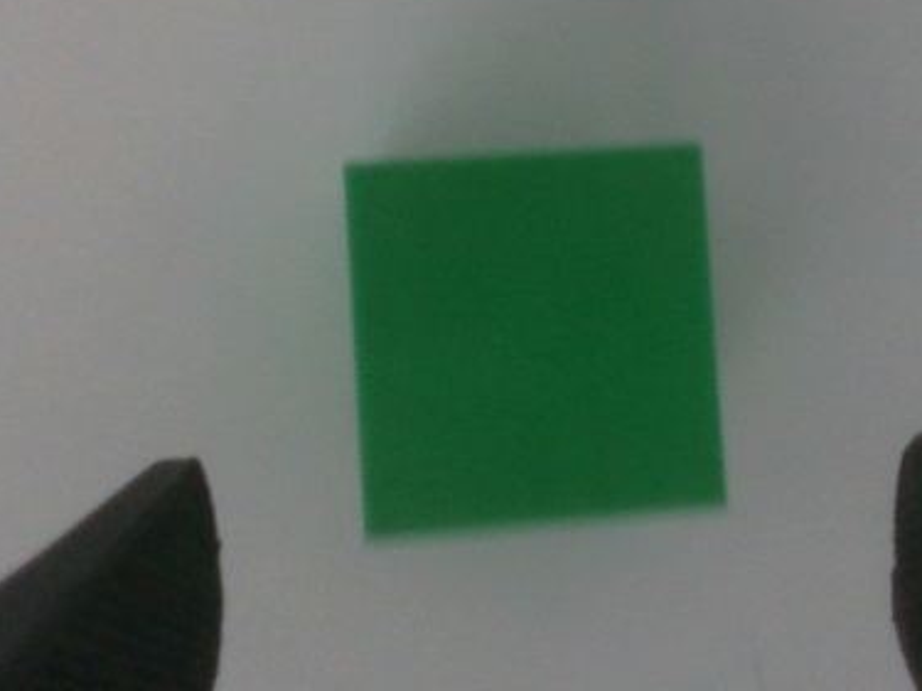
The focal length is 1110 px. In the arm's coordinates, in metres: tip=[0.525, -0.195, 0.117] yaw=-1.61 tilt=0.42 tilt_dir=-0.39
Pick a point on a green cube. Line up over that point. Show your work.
Green cube: pixel (532, 338)
Going straight down, the gripper lands at: (522, 480)
Offset right in the image ≈ 0.002 m
Offset up in the image ≈ 0.020 m
Image right, in the arm's axes = (cos(yaw), sin(yaw)) = (cos(-1.61), sin(-1.61)) = (-0.039, -0.999)
Image up, in the arm's axes = (-sin(yaw), cos(yaw)) = (0.999, -0.039)
Move = offset right · image right + offset up · image up = 0.002 · (-0.039, -0.999) + 0.020 · (0.999, -0.039) = (0.020, -0.003) m
Target = tip + move = (0.525, -0.195) + (0.020, -0.003) = (0.545, -0.198) m
Length of the move = √(0.020² + (-0.003)²) = 0.02022 m
Already lined up (within 0.02 m)? 0.02022 ≥ 0.02, so no
